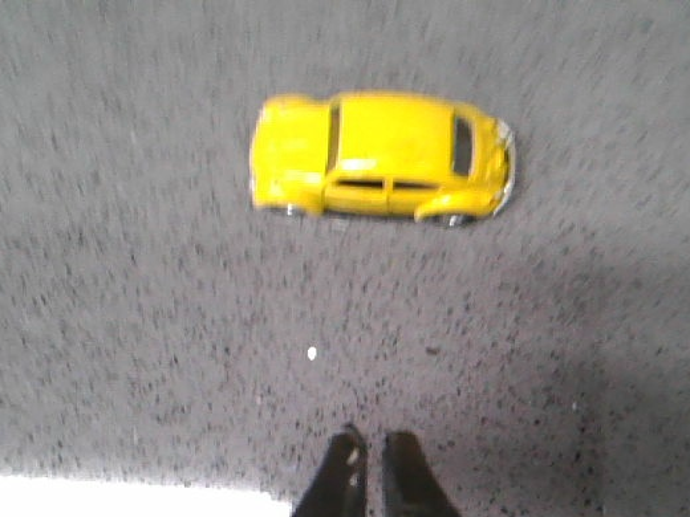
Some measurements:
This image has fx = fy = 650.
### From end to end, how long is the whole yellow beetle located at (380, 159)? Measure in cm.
11.0 cm

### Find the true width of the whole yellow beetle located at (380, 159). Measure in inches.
1.9 in

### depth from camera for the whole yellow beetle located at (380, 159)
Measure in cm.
24.6 cm

